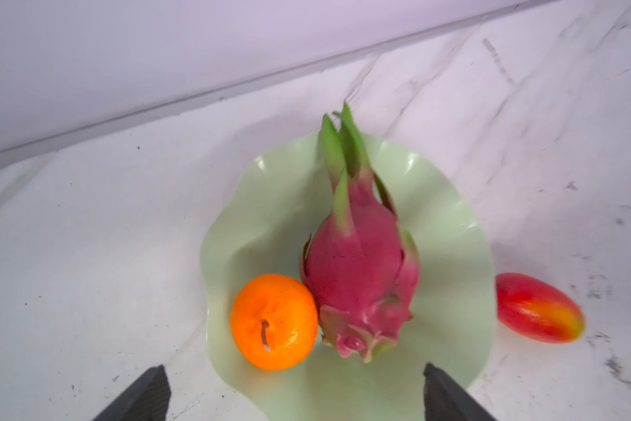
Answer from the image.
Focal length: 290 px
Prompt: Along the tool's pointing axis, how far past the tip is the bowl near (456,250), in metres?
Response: roughly 0.146 m

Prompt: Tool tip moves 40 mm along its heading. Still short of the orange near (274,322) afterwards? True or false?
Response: true

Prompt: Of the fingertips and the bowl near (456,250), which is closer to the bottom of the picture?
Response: the fingertips

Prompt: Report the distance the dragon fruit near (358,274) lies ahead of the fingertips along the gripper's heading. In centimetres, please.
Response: roughly 9.8 cm

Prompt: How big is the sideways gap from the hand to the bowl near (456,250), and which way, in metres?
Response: right by 0.135 m

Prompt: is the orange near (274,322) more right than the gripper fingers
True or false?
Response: false

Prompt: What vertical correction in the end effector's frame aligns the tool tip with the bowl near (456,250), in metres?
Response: down by 0.045 m

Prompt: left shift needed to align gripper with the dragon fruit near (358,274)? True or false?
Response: false

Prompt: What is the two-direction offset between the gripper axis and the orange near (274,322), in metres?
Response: left by 0.015 m, down by 0.057 m

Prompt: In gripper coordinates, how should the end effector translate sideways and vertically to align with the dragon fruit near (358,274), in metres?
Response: right by 0.041 m, down by 0.032 m

